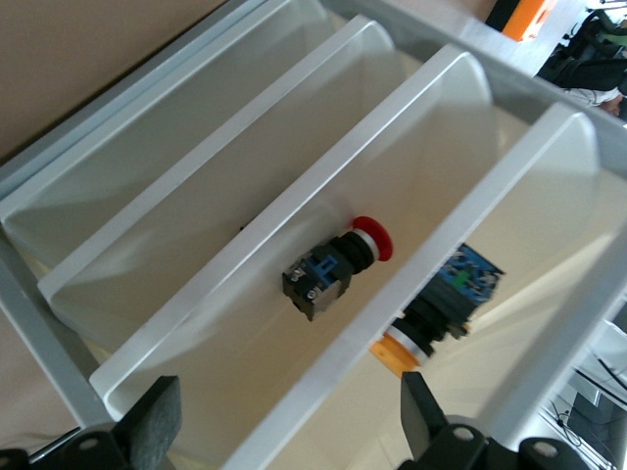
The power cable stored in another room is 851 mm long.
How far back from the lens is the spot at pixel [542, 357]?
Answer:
Roughly 190 millimetres.
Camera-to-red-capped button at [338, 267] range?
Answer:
Roughly 255 millimetres.
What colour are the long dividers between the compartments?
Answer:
White or cream
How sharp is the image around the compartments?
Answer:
The compartments and their contents are reasonably clear, though the image is a little soft.
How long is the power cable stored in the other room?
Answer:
The power cable is 851 mm long.
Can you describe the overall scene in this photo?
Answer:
The photo looks down into a set of pale, open compartments separated by long dividers inside a grey frame. Two small electrical-looking parts lie in separate compartments, while the others look mostly empty. Dark gripper fingers show along the bottom edge, and part of a room is visible at the right.
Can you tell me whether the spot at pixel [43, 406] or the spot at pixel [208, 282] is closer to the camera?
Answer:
The spot at pixel [208, 282].
